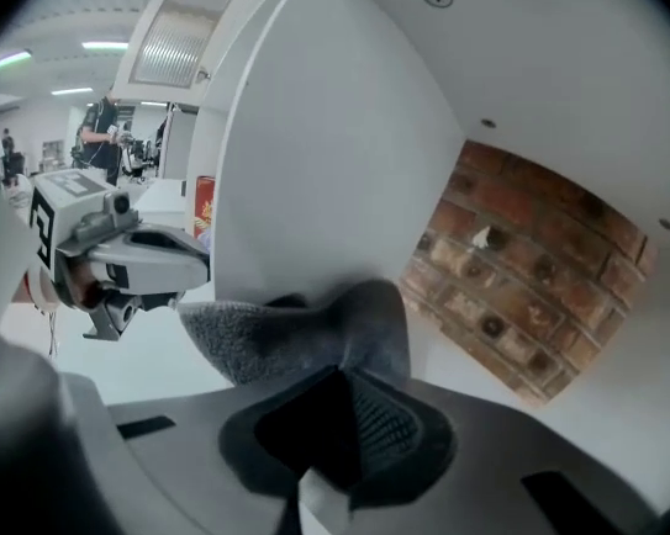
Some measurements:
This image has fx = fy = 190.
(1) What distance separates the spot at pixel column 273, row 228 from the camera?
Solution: 3.9 inches
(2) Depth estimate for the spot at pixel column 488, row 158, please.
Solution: 8.1 inches
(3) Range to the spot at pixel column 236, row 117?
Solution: 2.3 inches
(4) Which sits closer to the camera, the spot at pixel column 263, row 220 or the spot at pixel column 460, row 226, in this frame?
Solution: the spot at pixel column 263, row 220
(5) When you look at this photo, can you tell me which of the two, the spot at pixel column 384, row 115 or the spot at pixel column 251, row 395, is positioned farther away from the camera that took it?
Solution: the spot at pixel column 384, row 115
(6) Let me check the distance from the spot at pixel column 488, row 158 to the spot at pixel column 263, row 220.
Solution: 12.6 inches
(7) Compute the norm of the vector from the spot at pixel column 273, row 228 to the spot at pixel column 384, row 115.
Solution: 3.8 inches
